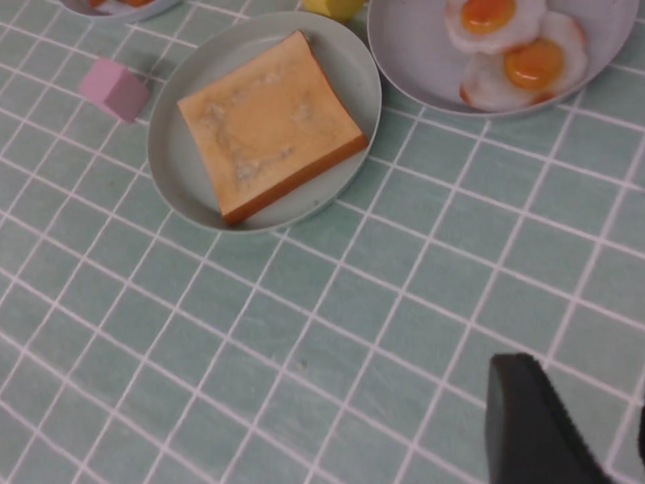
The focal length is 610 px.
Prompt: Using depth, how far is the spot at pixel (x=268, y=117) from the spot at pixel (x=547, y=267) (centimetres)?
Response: roughly 22.7 cm

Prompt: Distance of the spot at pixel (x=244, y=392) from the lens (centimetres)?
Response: roughly 41.0 cm

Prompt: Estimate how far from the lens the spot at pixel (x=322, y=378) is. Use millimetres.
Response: roughly 396 mm

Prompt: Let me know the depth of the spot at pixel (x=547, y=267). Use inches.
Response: roughly 14.9 in

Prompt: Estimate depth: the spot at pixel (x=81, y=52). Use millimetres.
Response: roughly 592 mm

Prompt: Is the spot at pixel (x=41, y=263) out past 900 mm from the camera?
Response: no

